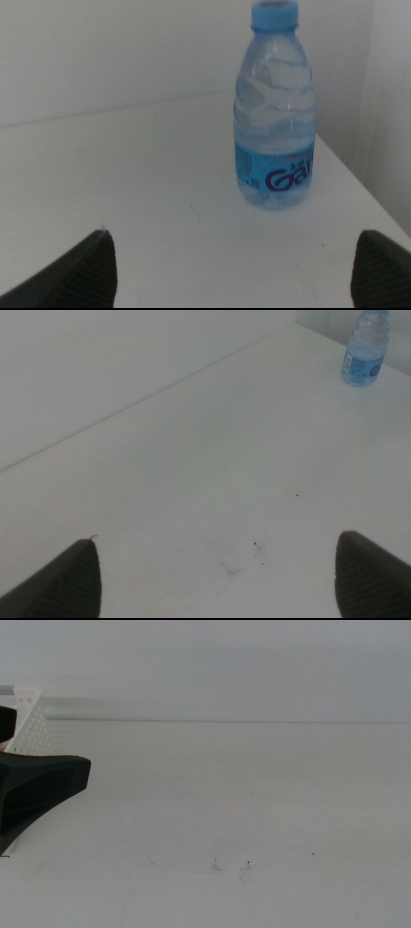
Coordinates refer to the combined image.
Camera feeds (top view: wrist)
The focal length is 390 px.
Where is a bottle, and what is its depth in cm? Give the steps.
Location: (276, 109)
Opposite edges: (234, 105), (315, 105)
Span in the image = 315 − 234 = 81 px
Actual span ≈ 6.3 cm
Depth = focal length × actual span ÷ span in the image = 390 × 6.3 ÷ 81 = 30.3 cm
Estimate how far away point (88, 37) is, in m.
0.465
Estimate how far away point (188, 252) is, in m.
0.302
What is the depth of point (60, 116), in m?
0.515
